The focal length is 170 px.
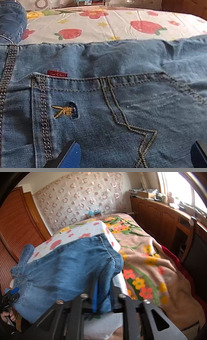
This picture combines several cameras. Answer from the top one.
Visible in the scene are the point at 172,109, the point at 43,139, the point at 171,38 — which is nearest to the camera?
the point at 43,139

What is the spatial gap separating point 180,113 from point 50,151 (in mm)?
112

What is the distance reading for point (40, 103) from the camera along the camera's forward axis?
0.456 ft

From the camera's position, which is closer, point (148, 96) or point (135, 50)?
point (148, 96)

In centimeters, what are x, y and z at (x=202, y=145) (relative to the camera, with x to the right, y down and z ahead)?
(5.7, 3.6, 8.5)

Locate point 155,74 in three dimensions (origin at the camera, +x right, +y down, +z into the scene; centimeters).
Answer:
(5.6, -1.0, 17.9)

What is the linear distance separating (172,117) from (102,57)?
10.1 cm

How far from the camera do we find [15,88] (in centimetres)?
14.3

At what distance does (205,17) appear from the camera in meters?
1.374

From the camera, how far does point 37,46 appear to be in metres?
0.187

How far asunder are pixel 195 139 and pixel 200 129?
0.039 ft

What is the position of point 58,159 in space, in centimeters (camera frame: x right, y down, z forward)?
(-2.7, 4.1, 8.7)

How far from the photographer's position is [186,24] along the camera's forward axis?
15.83 inches

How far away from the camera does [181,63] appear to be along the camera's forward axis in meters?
0.198

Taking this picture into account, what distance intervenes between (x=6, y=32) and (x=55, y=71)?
138 millimetres

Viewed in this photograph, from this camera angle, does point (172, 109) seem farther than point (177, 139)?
Yes

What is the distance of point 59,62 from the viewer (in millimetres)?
176

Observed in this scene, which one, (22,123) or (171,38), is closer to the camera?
(22,123)

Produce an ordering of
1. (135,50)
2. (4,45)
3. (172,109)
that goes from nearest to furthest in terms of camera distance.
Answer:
(172,109) → (4,45) → (135,50)

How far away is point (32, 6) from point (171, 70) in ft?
6.570

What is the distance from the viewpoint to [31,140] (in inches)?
4.61

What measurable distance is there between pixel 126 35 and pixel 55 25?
0.507 feet

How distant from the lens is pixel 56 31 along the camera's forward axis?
1.042 ft
